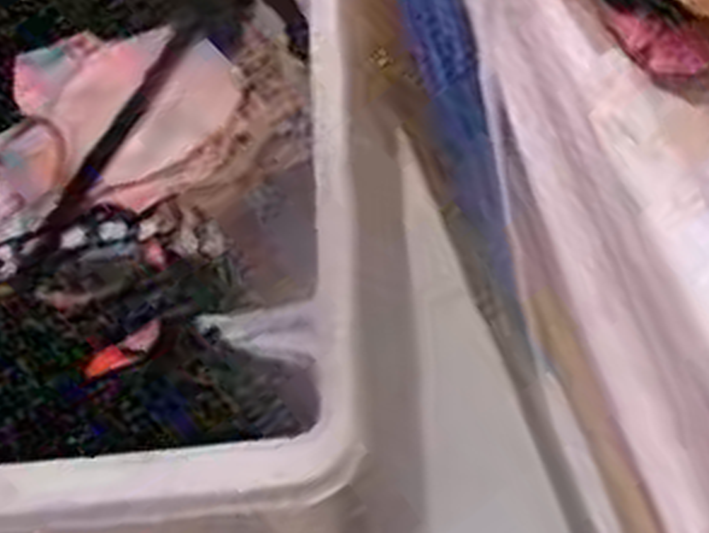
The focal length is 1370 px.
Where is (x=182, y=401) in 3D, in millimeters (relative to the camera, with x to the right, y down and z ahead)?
(-110, 87, 891)

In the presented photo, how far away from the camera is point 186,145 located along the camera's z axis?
2.953 feet

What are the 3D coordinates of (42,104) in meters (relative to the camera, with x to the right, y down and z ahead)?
(-0.202, -0.105, 0.914)

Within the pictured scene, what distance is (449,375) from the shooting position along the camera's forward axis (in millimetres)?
1150

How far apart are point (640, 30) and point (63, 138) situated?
0.41 metres

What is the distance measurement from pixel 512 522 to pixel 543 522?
1.08 inches

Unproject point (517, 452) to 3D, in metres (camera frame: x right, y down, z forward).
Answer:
(0.140, 0.160, 1.175)

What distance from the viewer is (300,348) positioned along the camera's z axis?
0.86 metres

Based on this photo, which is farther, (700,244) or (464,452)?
(464,452)

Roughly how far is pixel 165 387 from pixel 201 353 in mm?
34

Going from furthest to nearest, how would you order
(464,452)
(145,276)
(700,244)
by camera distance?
(464,452) → (145,276) → (700,244)

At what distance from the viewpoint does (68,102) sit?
0.91 meters

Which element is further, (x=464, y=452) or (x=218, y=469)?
(x=464, y=452)

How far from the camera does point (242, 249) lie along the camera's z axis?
895mm

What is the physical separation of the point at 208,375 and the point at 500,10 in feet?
1.00

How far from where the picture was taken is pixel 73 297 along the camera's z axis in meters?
0.89

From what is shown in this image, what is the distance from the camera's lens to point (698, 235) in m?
0.61

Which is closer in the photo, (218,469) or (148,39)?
(218,469)

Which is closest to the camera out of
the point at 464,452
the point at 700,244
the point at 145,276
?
the point at 700,244

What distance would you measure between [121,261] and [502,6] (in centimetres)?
30.8

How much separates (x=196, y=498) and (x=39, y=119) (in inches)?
13.41

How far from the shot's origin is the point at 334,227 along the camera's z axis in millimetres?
865

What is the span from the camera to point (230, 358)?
879 mm
